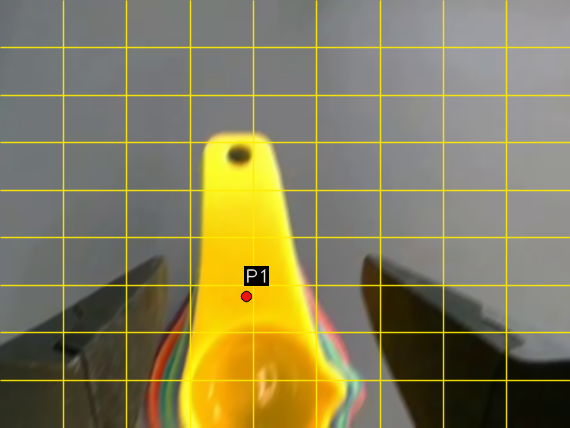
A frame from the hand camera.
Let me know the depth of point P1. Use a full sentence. Point P1 has a depth from the camera of 0.088 m.
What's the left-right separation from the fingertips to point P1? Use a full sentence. The horizontal offset in the image from the tool tip to point P1 is 0.008 m to the left.
